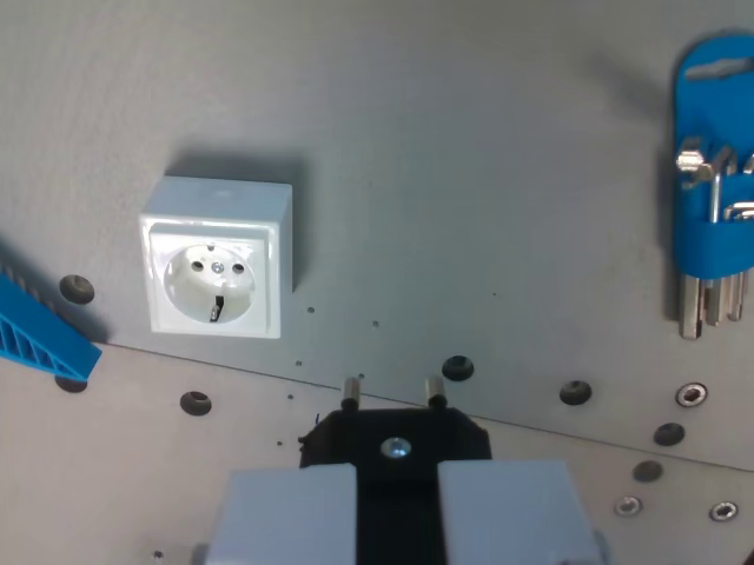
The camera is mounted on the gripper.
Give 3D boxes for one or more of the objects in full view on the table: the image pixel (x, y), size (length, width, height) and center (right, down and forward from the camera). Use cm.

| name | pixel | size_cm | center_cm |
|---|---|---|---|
| white power socket | [218, 253] | [6.3, 6.0, 5.0] | [-7.2, -1.4, 34.0] |

